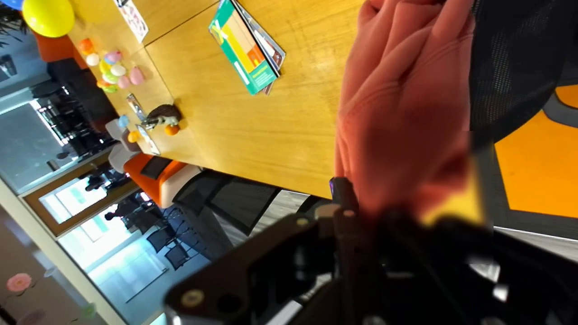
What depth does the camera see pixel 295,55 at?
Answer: ~0.928 meters
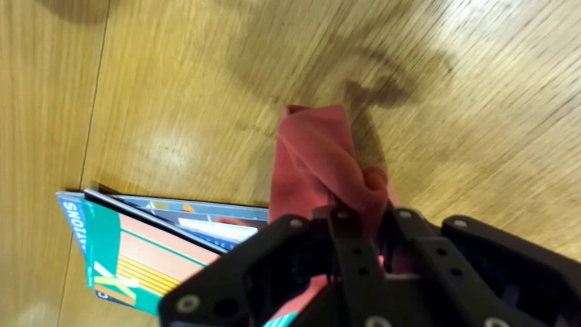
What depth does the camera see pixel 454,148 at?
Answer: ~0.254 meters
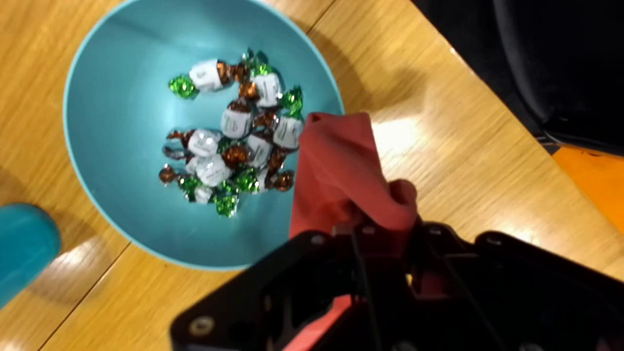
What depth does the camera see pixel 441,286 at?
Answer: ~0.104 meters
